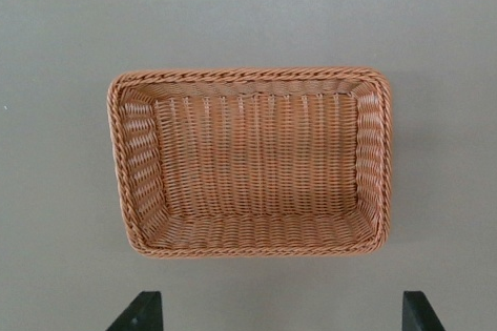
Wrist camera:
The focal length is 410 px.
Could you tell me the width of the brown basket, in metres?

Roughly 0.24 meters.

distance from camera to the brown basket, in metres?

The camera is 0.48 meters from the brown basket.

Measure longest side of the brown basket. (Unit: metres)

0.34 meters, roughly.

